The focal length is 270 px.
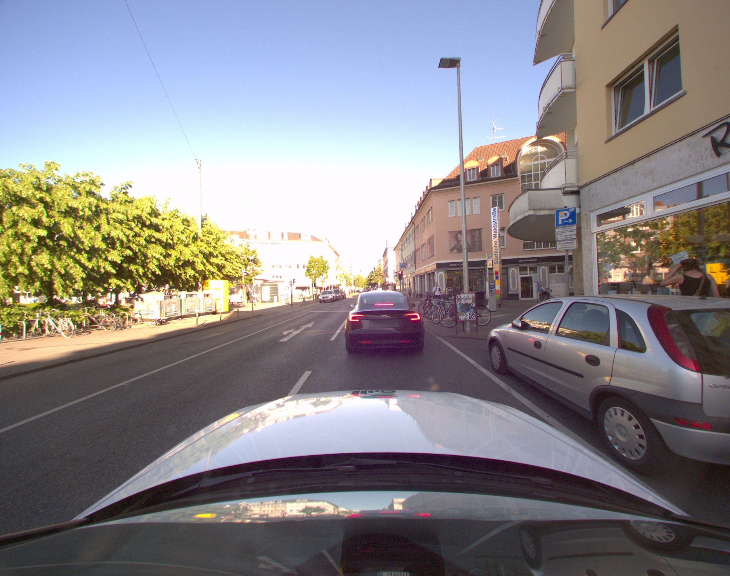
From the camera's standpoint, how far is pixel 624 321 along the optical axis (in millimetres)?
2468

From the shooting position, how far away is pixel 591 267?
325 inches

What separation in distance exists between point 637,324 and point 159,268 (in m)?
19.6

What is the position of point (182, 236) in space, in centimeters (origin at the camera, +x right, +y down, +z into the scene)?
(-1104, -291, 1611)

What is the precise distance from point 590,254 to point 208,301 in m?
20.0

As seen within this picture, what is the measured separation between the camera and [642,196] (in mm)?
6690

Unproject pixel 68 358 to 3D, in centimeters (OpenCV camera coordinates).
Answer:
(-800, 188, 724)

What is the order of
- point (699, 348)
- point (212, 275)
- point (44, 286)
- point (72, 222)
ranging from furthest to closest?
point (212, 275) > point (72, 222) > point (44, 286) > point (699, 348)

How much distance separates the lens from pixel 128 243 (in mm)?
13124

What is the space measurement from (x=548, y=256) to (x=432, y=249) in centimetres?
1037

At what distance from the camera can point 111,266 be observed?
40.8 feet

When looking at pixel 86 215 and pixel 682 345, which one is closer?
pixel 682 345

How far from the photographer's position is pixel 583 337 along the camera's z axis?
9.34 ft

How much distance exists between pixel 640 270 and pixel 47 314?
1996 centimetres

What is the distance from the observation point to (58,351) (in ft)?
25.9

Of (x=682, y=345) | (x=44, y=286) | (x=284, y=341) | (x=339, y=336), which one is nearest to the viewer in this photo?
(x=682, y=345)

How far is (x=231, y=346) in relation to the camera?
25.5 ft

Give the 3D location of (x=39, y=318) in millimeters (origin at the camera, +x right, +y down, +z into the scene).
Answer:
(-12556, 1216, 10377)

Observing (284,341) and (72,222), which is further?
(72,222)

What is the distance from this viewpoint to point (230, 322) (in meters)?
15.0

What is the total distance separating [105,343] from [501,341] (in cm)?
1198

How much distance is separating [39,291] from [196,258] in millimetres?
7773
